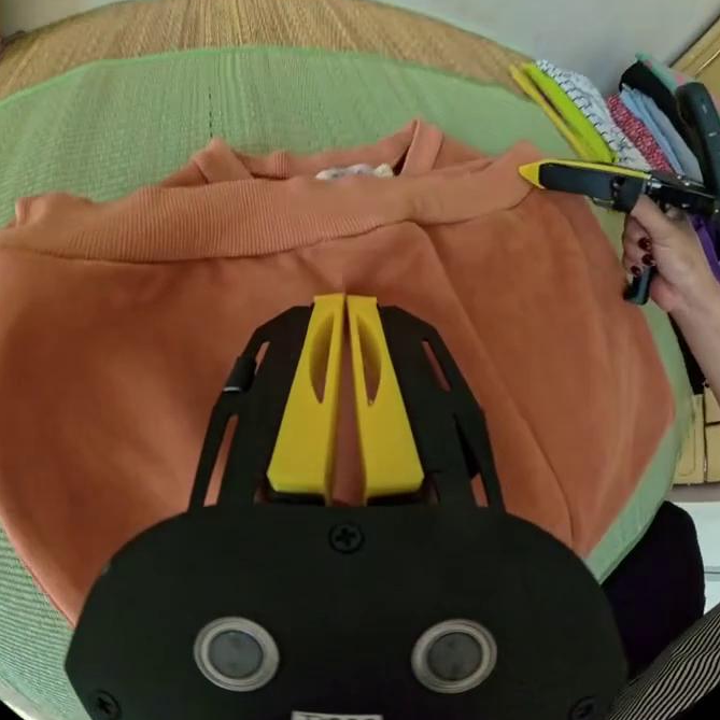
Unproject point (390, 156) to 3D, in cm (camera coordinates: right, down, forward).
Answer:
(2.9, -17.5, 22.3)

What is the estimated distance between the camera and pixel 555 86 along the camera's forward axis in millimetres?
374

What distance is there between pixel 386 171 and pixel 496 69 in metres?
0.527

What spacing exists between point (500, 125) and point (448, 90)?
9.6 cm

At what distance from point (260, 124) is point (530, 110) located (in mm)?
516

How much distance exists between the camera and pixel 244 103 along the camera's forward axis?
203mm

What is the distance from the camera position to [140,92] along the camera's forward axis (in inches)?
6.53

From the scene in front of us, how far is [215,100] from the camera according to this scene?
7.63 inches

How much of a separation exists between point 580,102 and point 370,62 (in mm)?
471

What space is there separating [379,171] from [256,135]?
4.56 inches

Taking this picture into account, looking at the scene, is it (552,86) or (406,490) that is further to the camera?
(552,86)

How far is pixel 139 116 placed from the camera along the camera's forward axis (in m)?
0.167

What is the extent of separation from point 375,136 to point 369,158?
0.062 metres

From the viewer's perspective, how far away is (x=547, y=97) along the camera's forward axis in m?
0.396

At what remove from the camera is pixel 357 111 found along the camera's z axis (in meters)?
0.246

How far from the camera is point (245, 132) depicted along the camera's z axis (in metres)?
0.201

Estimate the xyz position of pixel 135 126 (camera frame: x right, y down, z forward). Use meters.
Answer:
(-0.202, -0.198, 0.165)

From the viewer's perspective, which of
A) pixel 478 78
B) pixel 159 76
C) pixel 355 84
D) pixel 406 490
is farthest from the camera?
pixel 478 78

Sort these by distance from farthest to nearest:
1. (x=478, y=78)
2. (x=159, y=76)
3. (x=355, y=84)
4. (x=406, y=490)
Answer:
(x=478, y=78)
(x=355, y=84)
(x=159, y=76)
(x=406, y=490)

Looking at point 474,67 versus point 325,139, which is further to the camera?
point 474,67

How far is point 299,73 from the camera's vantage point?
0.229 m

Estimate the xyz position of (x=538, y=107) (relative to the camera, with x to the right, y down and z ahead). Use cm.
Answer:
(37.5, -48.5, 40.3)
